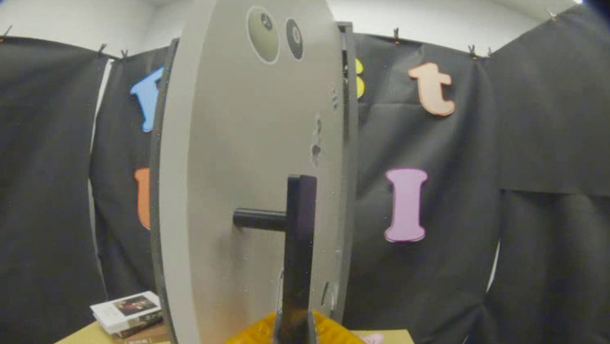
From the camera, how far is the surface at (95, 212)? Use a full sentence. The estimated depth of the surface at (95, 212) from the camera is 37.4 inches.
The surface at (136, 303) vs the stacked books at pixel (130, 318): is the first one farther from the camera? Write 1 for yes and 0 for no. 1
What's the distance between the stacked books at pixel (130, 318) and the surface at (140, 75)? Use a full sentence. In the real scene, the stacked books at pixel (130, 318) and the surface at (140, 75) are separated by 47.2 inches, point to point.
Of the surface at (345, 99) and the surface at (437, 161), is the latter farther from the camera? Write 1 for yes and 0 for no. 1
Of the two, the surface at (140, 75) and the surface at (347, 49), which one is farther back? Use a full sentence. As for the surface at (140, 75) and the surface at (347, 49), the farther away is the surface at (140, 75).
